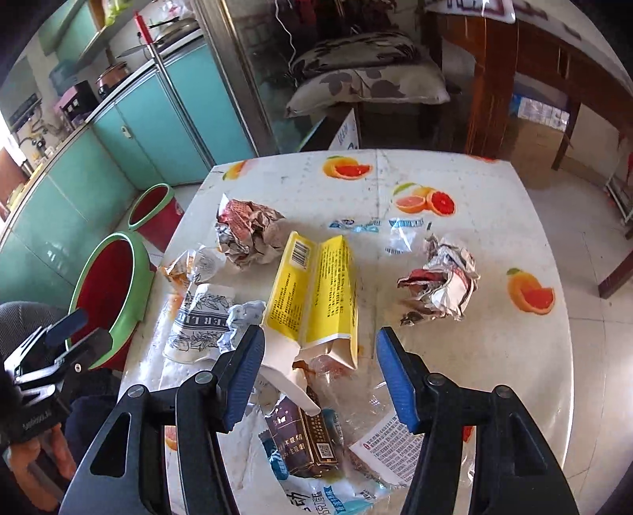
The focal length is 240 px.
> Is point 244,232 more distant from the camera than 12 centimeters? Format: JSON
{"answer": true}
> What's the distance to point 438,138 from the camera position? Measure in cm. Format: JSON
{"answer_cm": 76.1}
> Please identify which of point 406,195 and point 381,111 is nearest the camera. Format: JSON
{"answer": "point 406,195"}
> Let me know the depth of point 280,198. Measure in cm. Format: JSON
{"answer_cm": 31.9}
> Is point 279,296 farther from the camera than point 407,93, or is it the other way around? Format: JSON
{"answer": "point 407,93"}
